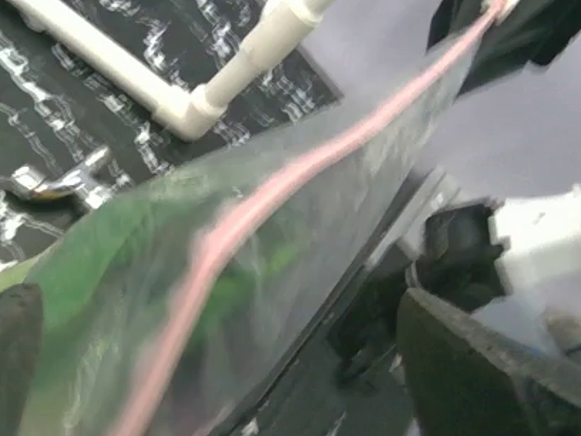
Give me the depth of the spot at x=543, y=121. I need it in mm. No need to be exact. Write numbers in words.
seven hundred eighty-seven millimetres

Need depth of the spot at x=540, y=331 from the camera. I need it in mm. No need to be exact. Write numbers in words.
eight hundred forty-four millimetres

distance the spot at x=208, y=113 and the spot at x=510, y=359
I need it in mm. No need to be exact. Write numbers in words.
four hundred seventy-five millimetres

